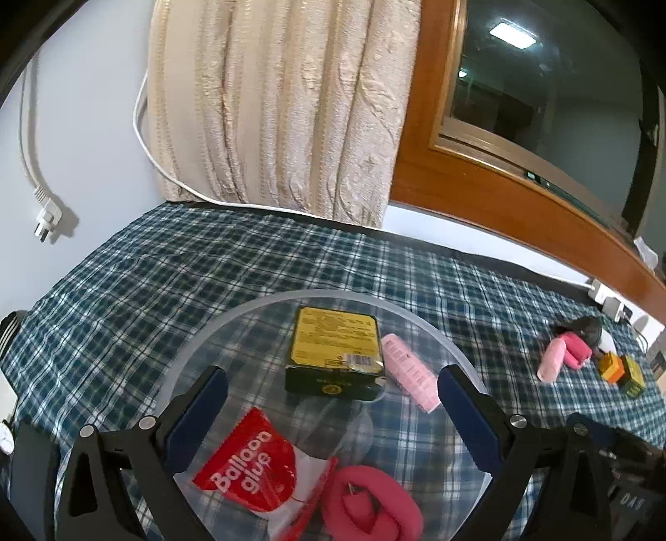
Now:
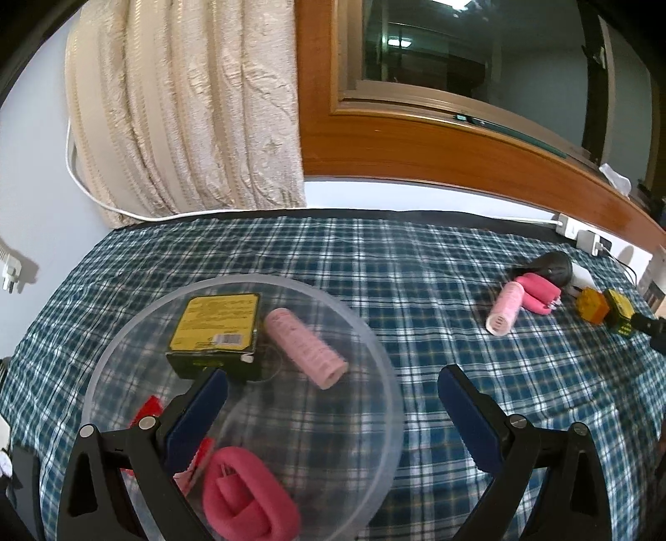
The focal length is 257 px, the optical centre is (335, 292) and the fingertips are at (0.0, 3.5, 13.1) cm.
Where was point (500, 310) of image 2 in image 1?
[550, 362]
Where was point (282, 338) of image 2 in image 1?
[395, 363]
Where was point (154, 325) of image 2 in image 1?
[238, 323]
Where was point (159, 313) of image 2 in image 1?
[250, 313]
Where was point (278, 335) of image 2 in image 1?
[391, 360]
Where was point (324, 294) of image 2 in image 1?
[431, 327]
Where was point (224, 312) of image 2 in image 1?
[346, 330]
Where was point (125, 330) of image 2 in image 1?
[214, 326]
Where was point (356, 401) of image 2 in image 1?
[450, 425]
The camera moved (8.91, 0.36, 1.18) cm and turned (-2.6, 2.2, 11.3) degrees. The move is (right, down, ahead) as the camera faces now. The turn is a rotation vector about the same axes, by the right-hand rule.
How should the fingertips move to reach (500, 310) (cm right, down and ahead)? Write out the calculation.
Match in image 1: (550, 362)
Lens distortion: too large to triangulate
Depth: about 20.0 cm
Right of the camera: about 15.2 cm
Down from the camera: about 1.7 cm
From the fingertips = (right, down, depth) - fingertips = (15.2, 1.7, 20.0) - (0.0, 3.5, 13.1) = (15.2, -1.8, 6.9) cm
If I closed now, would that point be between the fingertips? no
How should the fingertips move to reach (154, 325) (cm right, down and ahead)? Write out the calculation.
Match in image 1: (238, 323)
Lens distortion: too large to triangulate
Depth: about 19.2 cm
Right of the camera: about -16.6 cm
Down from the camera: about 3.0 cm
From the fingertips = (right, down, depth) - fingertips = (-16.6, 3.0, 19.2) - (0.0, 3.5, 13.1) = (-16.6, -0.5, 6.1) cm
If I closed now, would that point be between the fingertips? no
